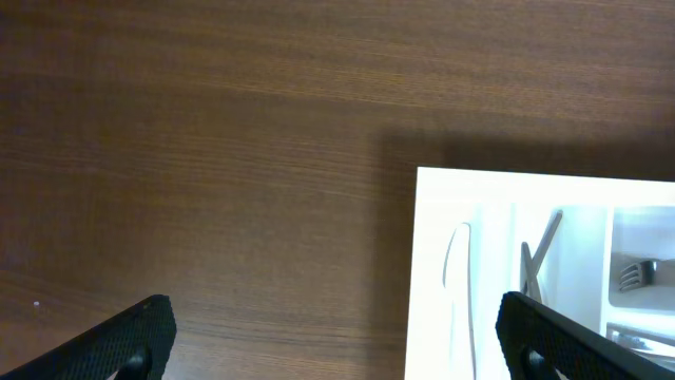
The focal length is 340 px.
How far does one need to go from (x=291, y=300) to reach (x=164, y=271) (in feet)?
0.471

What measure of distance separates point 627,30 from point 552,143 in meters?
0.142

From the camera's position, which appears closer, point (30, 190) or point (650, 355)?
point (650, 355)

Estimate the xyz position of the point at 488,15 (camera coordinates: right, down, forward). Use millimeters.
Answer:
(160, -187, 363)

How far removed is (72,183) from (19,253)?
0.325 feet

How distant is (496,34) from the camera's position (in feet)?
1.188

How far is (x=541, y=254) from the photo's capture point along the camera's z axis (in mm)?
351

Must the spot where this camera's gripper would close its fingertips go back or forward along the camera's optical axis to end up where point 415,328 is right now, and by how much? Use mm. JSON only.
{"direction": "forward", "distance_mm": 218}

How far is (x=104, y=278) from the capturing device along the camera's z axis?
1.230 feet

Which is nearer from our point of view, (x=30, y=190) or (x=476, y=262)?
(x=476, y=262)

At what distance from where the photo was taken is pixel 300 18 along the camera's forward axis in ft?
1.215

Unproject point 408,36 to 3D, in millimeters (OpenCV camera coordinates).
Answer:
(75, -165, 366)

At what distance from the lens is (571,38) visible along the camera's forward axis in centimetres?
35.9

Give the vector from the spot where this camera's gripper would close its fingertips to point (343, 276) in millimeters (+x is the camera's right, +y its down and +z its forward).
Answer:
(6, 57, 270)

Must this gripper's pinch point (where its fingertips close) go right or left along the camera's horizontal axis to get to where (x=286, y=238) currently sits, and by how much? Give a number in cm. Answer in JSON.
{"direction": "left", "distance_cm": 5.5}

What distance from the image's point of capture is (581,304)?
1.061 ft

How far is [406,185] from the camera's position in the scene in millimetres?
363

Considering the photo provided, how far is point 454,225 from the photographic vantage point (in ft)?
1.170

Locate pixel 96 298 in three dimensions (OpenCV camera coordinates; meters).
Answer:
(-0.268, 0.119, 0.375)

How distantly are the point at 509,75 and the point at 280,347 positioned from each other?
0.380 m

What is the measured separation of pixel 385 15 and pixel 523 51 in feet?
0.498

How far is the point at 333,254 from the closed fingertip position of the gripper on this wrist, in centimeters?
27.2

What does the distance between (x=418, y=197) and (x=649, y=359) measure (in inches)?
11.85

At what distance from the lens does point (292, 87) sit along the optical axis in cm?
37.0
